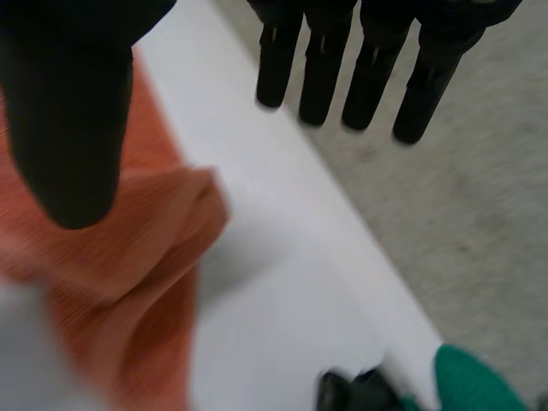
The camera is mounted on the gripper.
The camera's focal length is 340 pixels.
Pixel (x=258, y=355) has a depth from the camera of 10 inches.
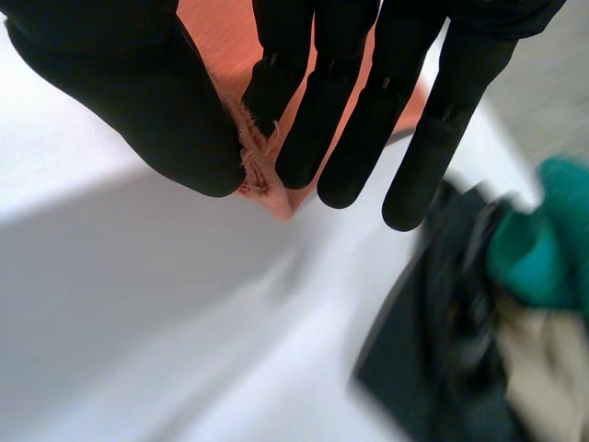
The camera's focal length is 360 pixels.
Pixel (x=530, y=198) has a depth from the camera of 21 inches.
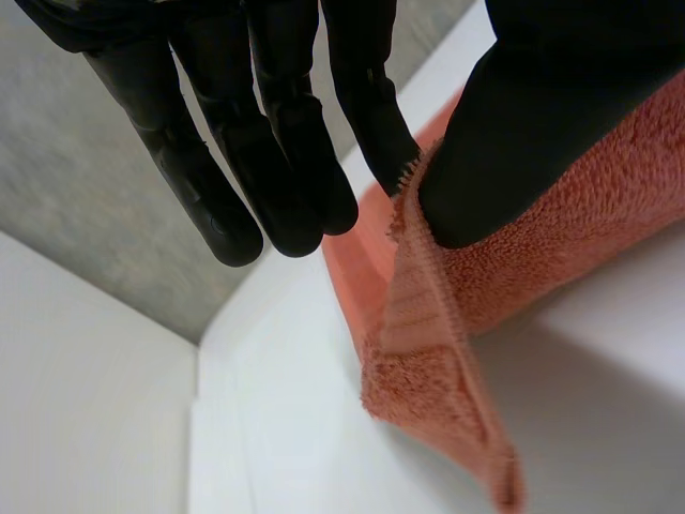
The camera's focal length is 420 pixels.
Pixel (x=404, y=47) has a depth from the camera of 22 inches.
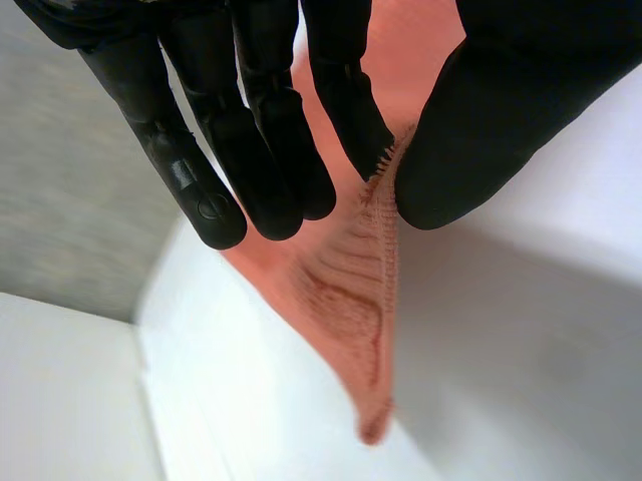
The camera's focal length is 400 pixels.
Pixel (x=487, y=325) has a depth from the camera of 7 inches.
